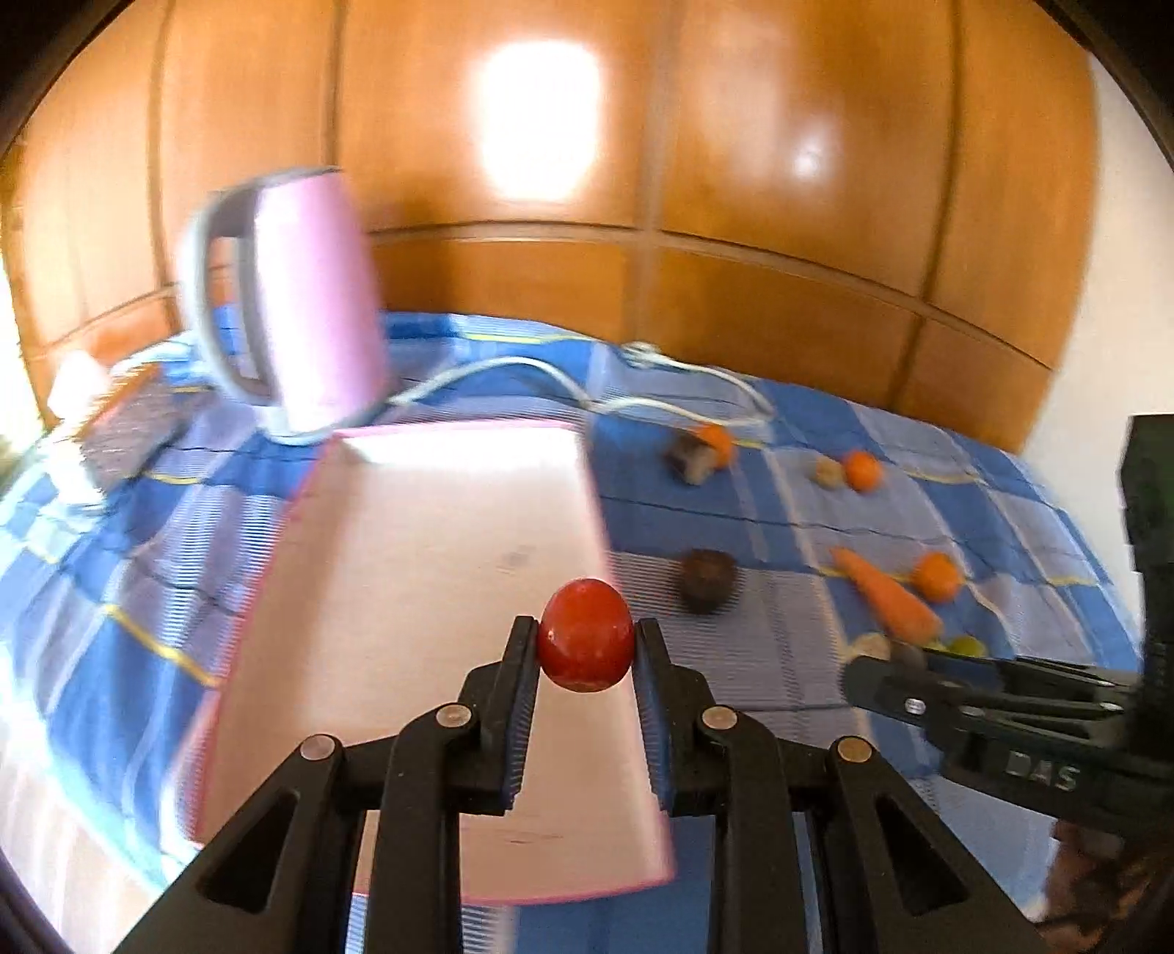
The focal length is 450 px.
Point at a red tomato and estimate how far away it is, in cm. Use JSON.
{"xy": [585, 630], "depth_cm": 10.8}
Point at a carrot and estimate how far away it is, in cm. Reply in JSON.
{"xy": [902, 614], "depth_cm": 22.6}
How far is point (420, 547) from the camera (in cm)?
26.1
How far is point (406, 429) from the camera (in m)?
0.317
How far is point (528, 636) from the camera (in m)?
0.109
